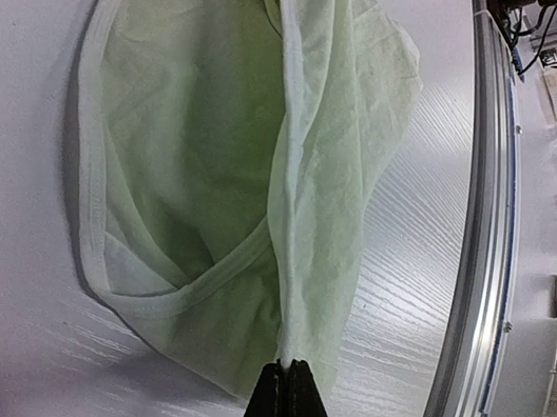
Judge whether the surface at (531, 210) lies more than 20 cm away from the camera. Yes.
